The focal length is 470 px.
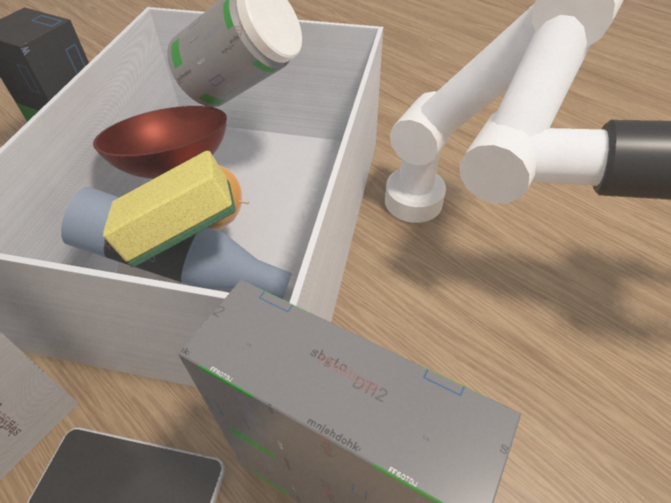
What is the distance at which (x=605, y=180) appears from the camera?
0.352 meters

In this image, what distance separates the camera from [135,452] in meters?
0.409

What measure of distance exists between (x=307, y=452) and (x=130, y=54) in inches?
20.60

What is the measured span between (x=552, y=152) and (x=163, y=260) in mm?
347

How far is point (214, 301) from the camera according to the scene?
0.321 m

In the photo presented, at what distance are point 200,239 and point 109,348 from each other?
0.414 ft

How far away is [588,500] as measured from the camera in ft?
1.274

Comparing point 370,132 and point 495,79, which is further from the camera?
point 370,132

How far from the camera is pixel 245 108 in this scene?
68.2 cm

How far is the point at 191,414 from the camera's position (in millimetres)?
438

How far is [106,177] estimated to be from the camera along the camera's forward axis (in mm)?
565

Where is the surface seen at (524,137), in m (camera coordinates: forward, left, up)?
(0.363, -0.145, 0.087)

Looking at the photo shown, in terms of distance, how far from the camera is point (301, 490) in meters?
0.344

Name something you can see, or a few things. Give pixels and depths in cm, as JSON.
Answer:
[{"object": "jar", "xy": [233, 49], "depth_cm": 46.6}, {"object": "bottle", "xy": [180, 261], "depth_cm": 44.5}, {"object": "sponge", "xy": [169, 210], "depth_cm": 37.2}, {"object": "bowl", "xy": [161, 137], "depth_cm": 56.0}]

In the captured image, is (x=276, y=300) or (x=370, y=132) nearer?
(x=276, y=300)

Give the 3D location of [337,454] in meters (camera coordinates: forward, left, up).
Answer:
(0.231, -0.001, -0.099)

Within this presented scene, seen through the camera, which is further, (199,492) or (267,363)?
(199,492)

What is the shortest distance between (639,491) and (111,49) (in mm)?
678
